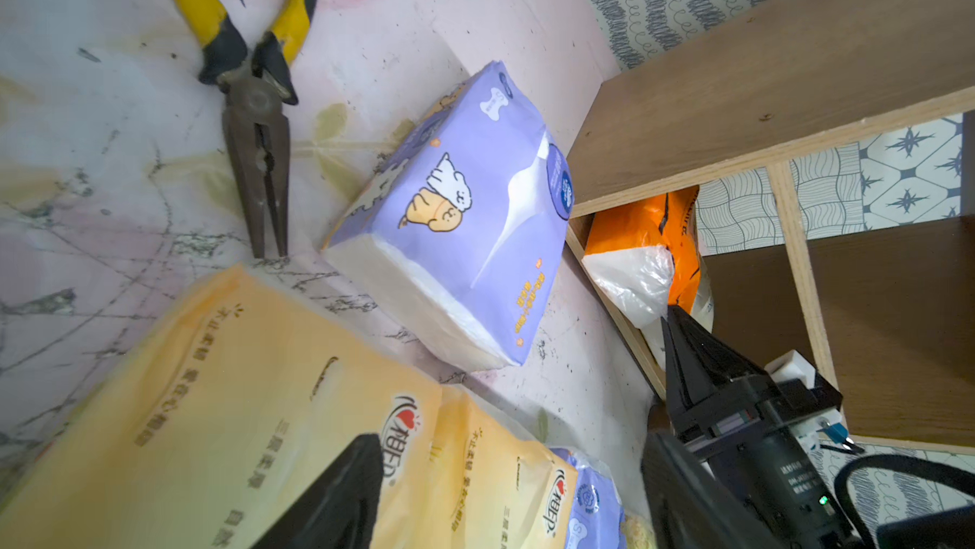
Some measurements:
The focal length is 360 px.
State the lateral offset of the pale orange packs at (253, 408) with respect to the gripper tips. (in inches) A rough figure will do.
3 inches to the left
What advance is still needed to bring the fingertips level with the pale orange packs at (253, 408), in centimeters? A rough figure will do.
around 1 centimeter
